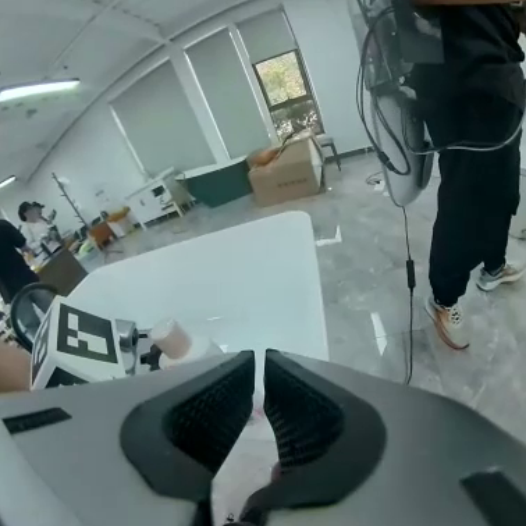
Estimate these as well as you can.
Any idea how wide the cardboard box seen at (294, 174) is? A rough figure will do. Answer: Roughly 0.52 m
